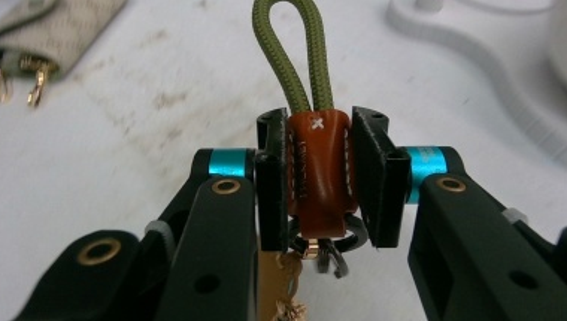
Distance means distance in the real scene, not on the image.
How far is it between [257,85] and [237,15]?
87mm

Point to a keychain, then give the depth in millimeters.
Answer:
(317, 170), 95 millimeters

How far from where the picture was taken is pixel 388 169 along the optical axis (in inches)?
3.06

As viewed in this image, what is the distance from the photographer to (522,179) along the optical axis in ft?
0.550

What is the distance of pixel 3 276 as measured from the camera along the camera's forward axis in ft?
0.505

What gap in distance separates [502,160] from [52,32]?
0.298 m

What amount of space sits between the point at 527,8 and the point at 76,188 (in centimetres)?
34.3

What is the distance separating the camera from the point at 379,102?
0.668 feet

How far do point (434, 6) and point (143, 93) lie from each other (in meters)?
0.218

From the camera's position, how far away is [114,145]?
0.194 metres

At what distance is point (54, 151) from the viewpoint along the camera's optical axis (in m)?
0.194

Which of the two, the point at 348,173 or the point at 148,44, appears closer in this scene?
the point at 348,173

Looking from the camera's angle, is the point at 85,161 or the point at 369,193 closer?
the point at 369,193

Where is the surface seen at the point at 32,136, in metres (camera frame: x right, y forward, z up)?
(-0.154, 0.202, 0.015)

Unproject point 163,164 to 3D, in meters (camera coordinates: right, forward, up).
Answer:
(-0.067, 0.184, -0.002)

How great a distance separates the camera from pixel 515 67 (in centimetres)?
19.8

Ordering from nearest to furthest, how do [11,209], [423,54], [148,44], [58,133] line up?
[11,209]
[58,133]
[423,54]
[148,44]

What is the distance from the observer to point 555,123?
174 mm
